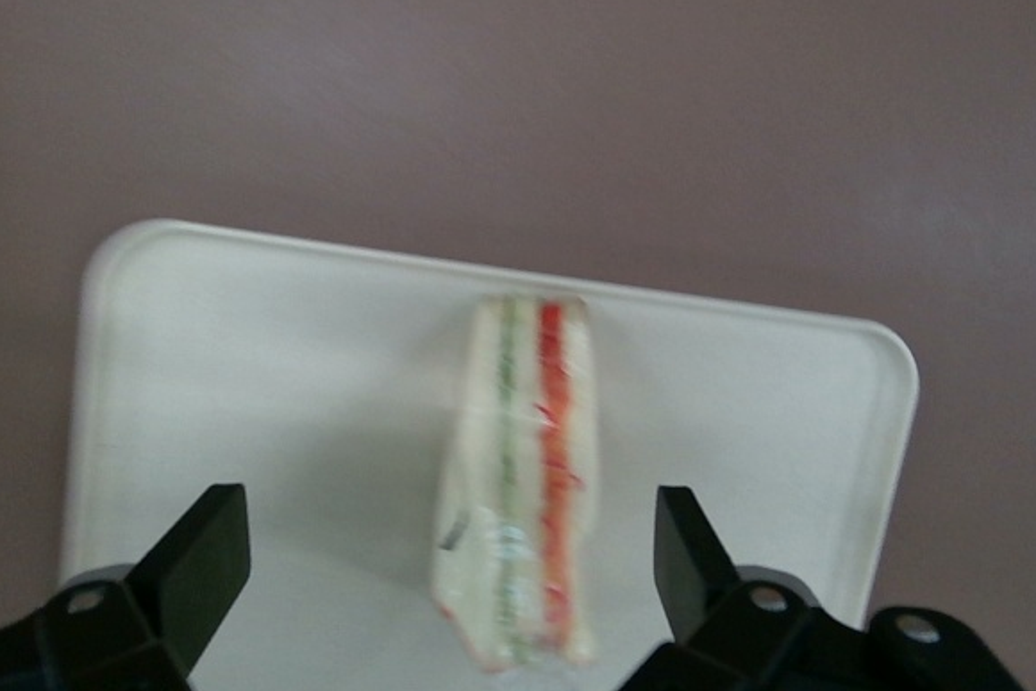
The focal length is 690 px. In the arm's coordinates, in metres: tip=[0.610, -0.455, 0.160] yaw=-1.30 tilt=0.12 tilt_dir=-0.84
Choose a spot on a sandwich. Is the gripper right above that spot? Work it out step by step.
Sandwich: pixel (522, 488)
Going straight down, the gripper lands at: (443, 351)
Gap right in the picture ≈ 0.027 m
Gap up in the picture ≈ -0.035 m
Picture right, in the arm's axes = (cos(yaw), sin(yaw)) = (cos(-1.30), sin(-1.30)) = (0.267, -0.964)
Picture up, in the arm's axes = (-sin(yaw), cos(yaw)) = (0.964, 0.267)
Move = gap right · picture right + gap up · picture up = 0.027 · (0.267, -0.964) + (-0.035) · (0.964, 0.267) = (-0.027, -0.035) m
New position = tip + move = (0.610, -0.455) + (-0.027, -0.035) = (0.583, -0.490) m
Distance to move = √((-0.027)² + (-0.035)²) = 0.044 m
Lined up (within 0.02 m)? 0.044 ≥ 0.02, so no
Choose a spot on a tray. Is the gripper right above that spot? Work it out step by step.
Tray: pixel (254, 372)
Going straight down, the gripper lands at: (443, 351)
Gap right in the picture ≈ -0.084 m
Gap up in the picture ≈ -0.007 m
Picture right, in the arm's axes = (cos(yaw), sin(yaw)) = (cos(-1.30), sin(-1.30)) = (0.267, -0.964)
Picture up, in the arm's axes = (-sin(yaw), cos(yaw)) = (0.964, 0.267)
Move = gap right · picture right + gap up · picture up = -0.084 · (0.267, -0.964) + (-0.007) · (0.964, 0.267) = (-0.029, 0.079) m
New position = tip + move = (0.610, -0.455) + (-0.029, 0.079) = (0.581, -0.376) m
Distance to move = √((-0.029)² + 0.079²) = 0.084 m
Lined up (within 0.02 m)? 0.084 ≥ 0.02, so no
